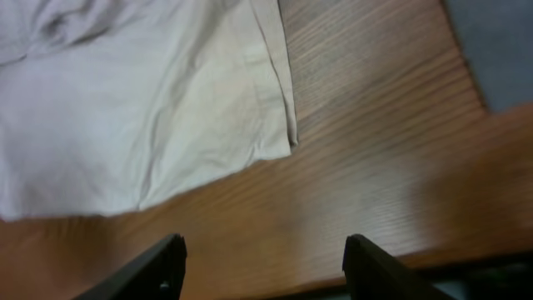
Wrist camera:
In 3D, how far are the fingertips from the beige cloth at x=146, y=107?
~28.5cm.

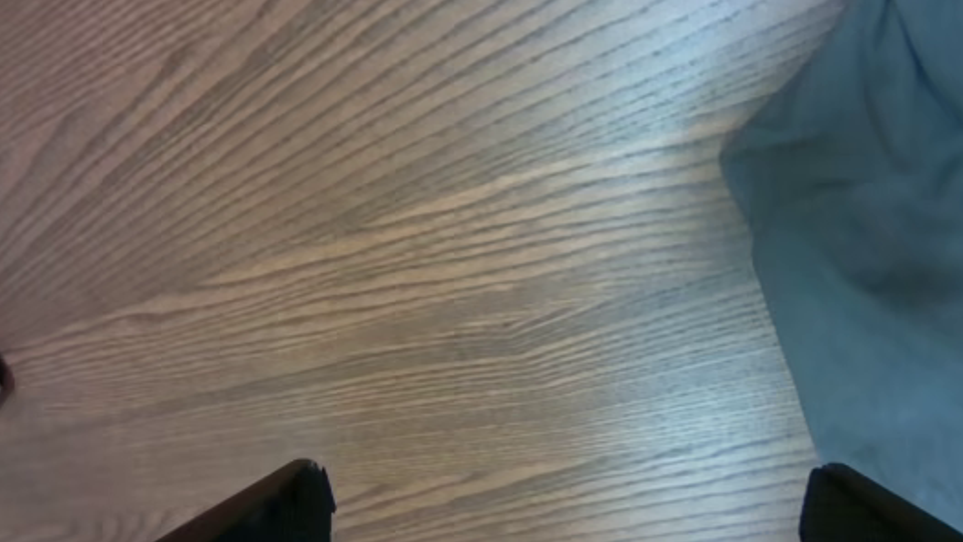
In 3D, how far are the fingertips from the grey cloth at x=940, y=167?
~20.0cm.

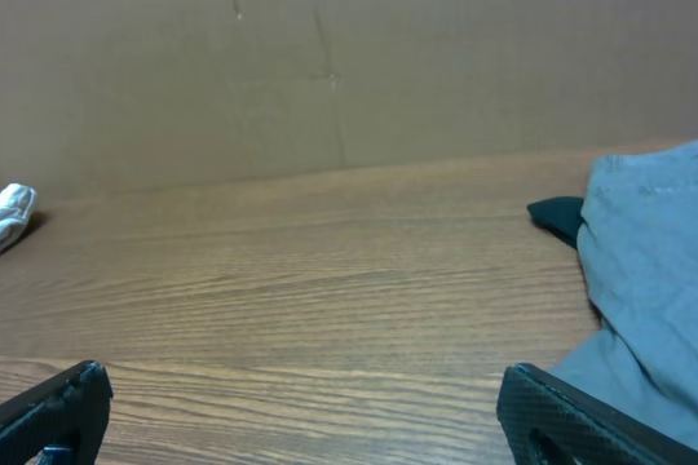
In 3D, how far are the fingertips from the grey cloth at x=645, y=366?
~25.4cm.

